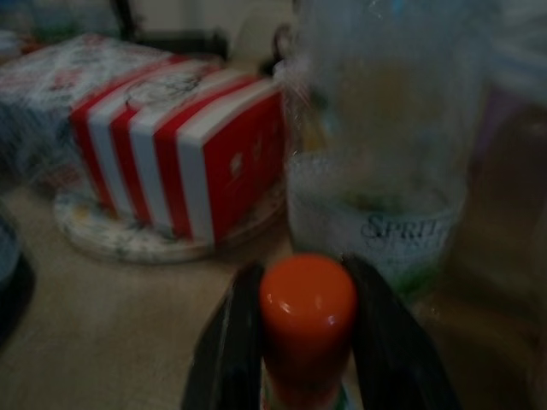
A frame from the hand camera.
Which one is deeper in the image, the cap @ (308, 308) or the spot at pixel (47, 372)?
The spot at pixel (47, 372) is more distant.

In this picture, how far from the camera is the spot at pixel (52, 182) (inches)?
10.7 inches or so.

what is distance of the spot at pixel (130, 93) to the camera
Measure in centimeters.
Estimated at 23.8 centimeters.

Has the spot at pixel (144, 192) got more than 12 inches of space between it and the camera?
No.

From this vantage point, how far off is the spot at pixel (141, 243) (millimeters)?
It's about 241 millimeters away.

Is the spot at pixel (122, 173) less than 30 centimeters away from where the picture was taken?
Yes.

